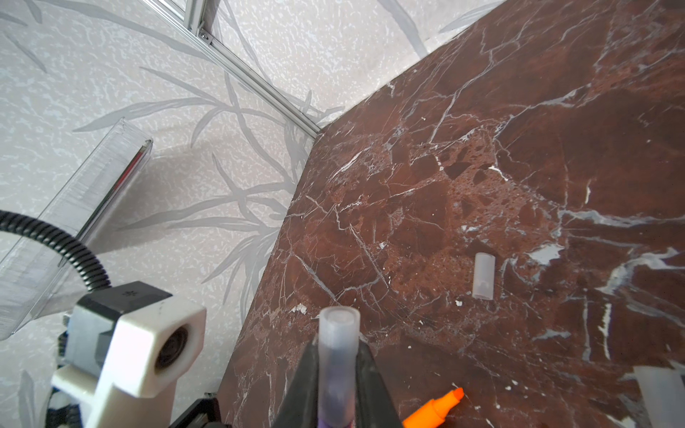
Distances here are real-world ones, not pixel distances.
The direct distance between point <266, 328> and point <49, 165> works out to 0.497 meters.
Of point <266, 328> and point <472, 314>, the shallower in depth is point <472, 314>.
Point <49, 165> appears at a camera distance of 0.449 meters.
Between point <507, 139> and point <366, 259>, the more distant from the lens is point <366, 259>.
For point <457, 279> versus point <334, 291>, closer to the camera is point <457, 279>.
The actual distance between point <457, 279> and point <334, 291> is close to 0.184 meters.
